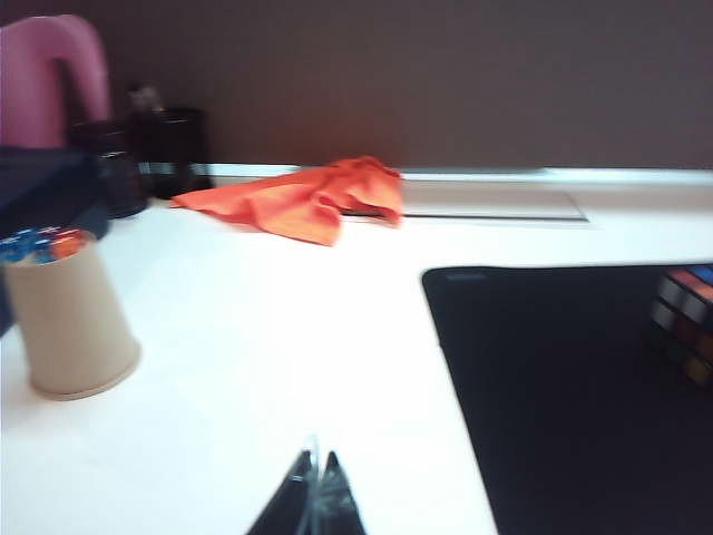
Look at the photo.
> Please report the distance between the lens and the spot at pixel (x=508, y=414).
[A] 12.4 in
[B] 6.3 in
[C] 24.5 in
A
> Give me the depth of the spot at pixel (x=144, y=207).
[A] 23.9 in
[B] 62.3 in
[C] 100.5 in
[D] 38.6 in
A
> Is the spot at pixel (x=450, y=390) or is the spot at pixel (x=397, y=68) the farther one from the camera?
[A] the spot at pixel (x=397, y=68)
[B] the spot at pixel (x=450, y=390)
A
